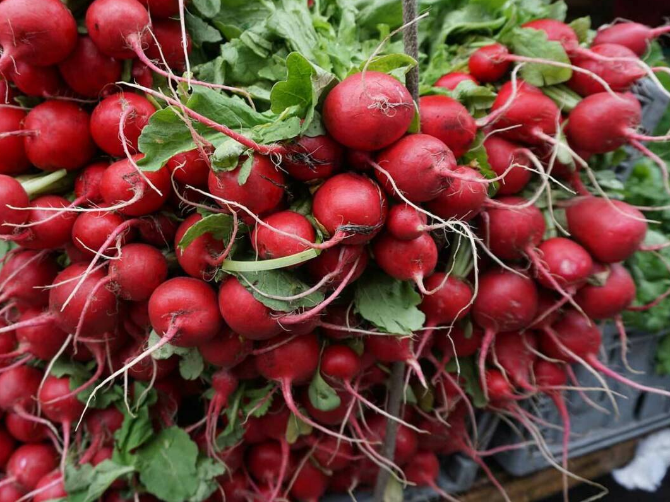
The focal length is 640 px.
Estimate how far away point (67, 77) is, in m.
0.301
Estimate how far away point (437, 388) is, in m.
0.343
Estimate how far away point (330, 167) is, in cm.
26.9
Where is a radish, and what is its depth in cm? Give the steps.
Pixel: (501, 308)
Opposite edges: (482, 388), (514, 273)
Apparent size = sqrt((514 - 482)^2 + (388 - 273)^2) = 119 px
Actual size: about 5.8 cm
Depth = focal length * actual size / apparent size = 640 * 5.8 / 119 = 31.2 cm
